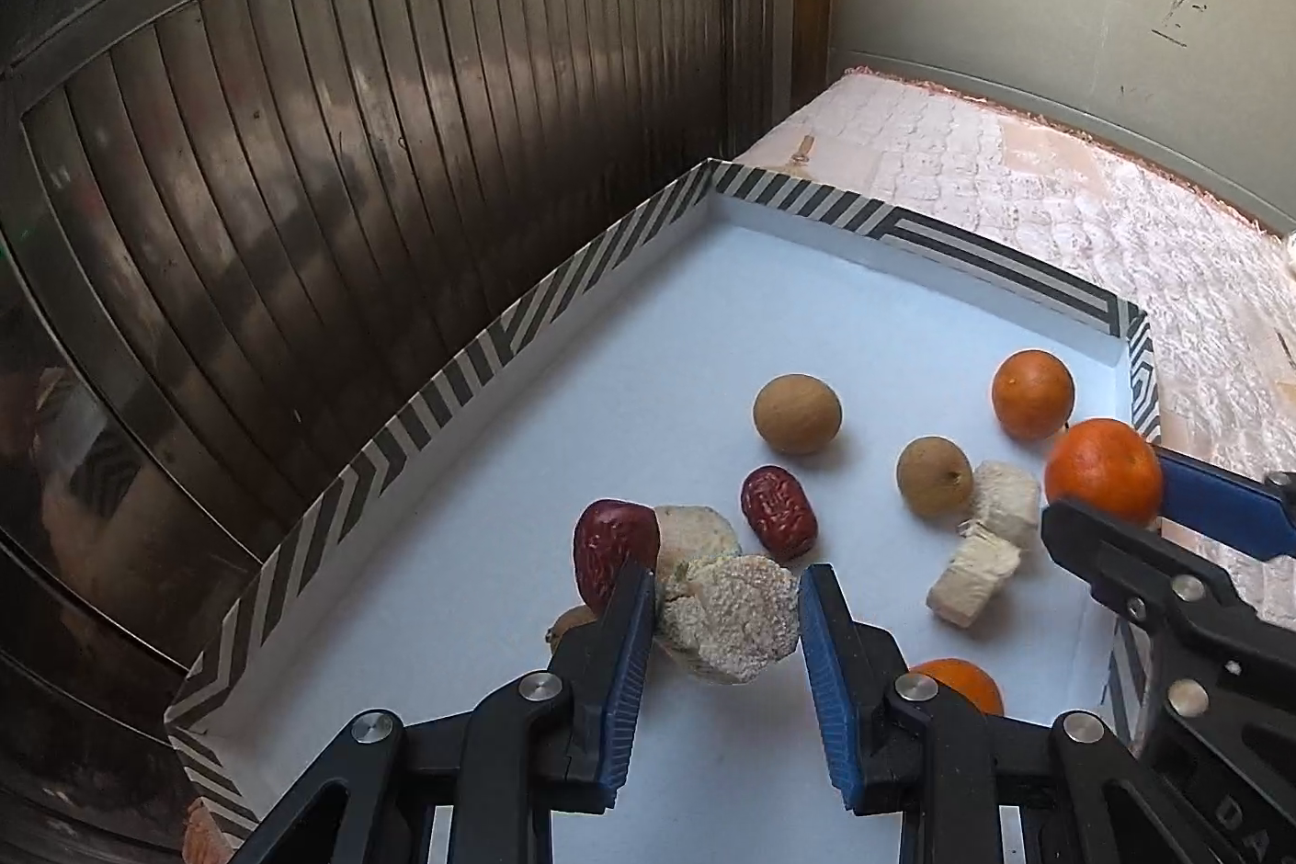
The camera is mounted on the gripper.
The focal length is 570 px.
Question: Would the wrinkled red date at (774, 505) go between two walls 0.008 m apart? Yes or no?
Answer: No

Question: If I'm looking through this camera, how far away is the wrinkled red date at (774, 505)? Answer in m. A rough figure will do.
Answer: ~0.16 m

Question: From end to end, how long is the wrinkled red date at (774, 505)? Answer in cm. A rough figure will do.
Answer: ~3 cm

